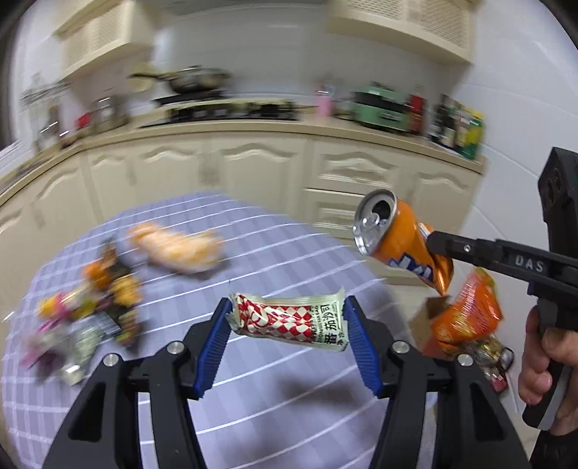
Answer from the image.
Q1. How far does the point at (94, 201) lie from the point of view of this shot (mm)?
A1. 1005 millimeters

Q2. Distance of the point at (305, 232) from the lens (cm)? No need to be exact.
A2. 35 centimeters

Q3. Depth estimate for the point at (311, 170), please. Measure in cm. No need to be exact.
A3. 88 centimeters

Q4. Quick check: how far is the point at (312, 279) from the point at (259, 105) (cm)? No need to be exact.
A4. 101 centimeters

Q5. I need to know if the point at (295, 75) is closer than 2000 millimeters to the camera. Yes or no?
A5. yes

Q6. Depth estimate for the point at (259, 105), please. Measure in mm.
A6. 1001 millimeters

